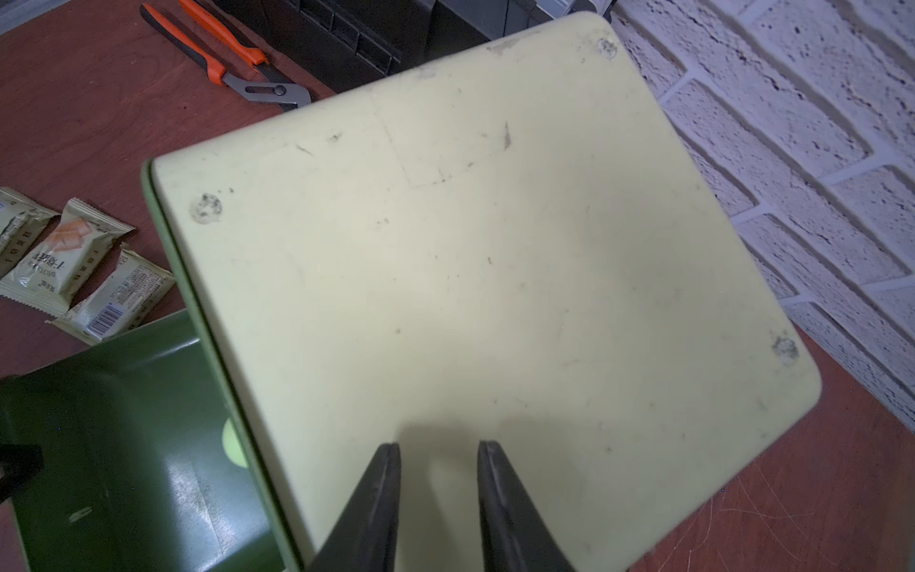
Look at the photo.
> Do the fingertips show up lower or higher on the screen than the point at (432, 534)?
Higher
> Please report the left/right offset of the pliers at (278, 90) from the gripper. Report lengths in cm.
Left 18.4 cm
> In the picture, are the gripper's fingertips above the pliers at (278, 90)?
No
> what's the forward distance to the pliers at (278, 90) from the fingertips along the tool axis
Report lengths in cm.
33.5 cm
